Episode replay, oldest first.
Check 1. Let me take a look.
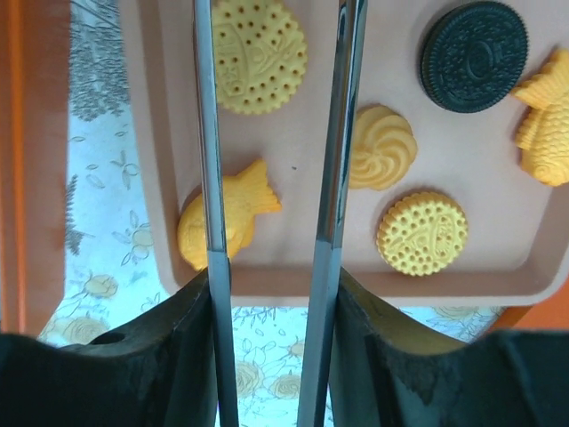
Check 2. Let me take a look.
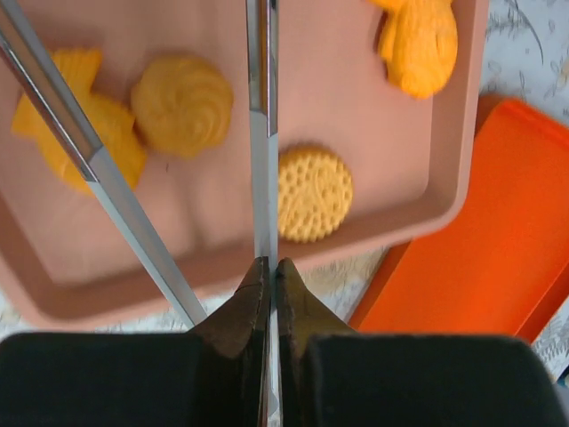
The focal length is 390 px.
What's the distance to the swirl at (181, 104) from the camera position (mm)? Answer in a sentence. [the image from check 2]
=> It's roughly 149 mm from the lens.
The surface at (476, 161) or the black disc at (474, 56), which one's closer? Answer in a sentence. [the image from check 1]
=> The closer one is the black disc at (474, 56).
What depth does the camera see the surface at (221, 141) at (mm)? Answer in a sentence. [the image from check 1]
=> I'd say 186 mm.
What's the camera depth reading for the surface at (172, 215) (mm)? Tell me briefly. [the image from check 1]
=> Maybe 187 mm.
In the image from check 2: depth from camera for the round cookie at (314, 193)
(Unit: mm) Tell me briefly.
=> Maybe 187 mm.
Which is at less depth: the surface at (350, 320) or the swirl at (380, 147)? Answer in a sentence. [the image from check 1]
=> It's the surface at (350, 320).
